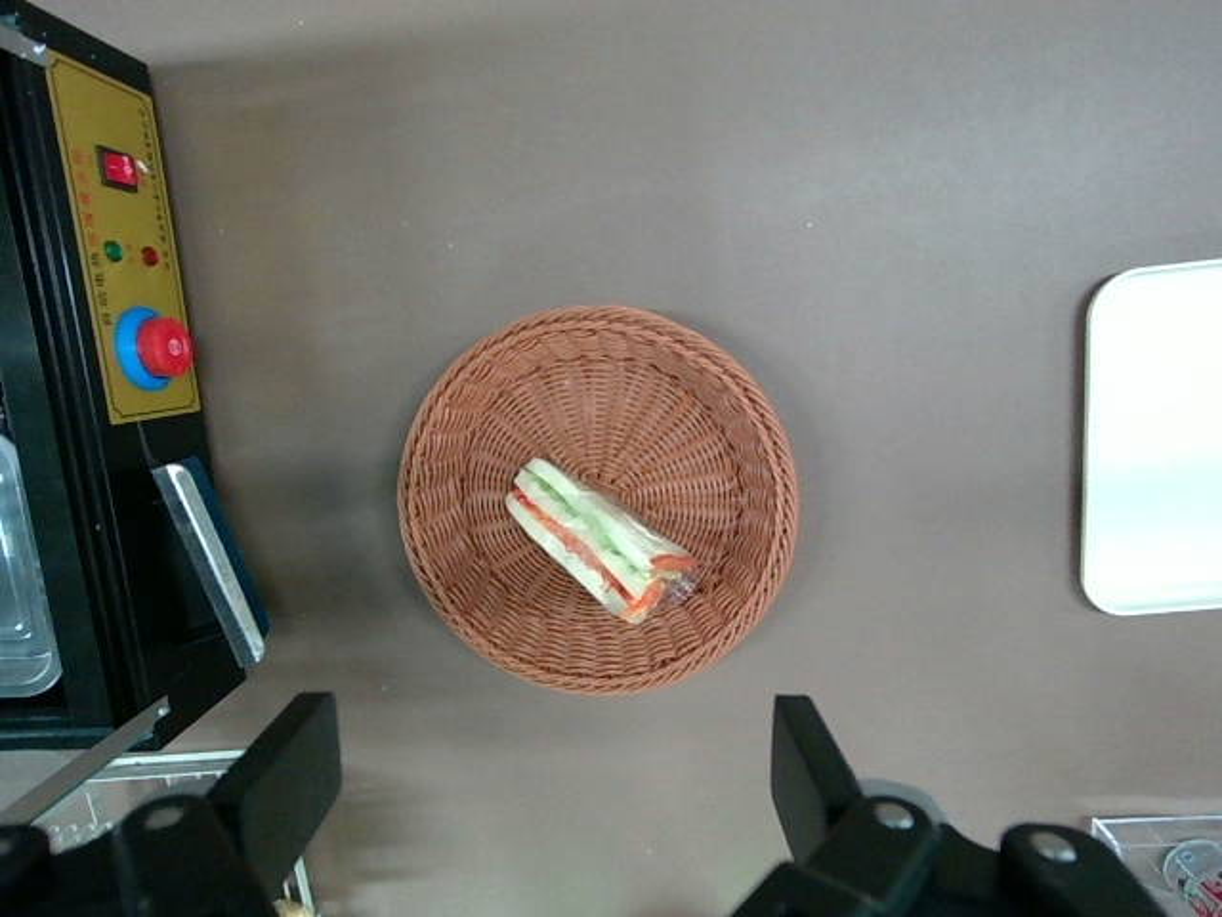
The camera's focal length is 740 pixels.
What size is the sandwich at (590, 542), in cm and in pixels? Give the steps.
Actual size ≈ 15.6 cm
Opposite edges: (514, 490), (675, 600)
Apparent size = √((675 - 514)² + (600 - 490)²) = 195 px
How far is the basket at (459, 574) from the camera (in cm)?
54.2
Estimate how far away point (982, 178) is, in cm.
52.6
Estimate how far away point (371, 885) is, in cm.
69.0
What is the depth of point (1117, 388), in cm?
54.6
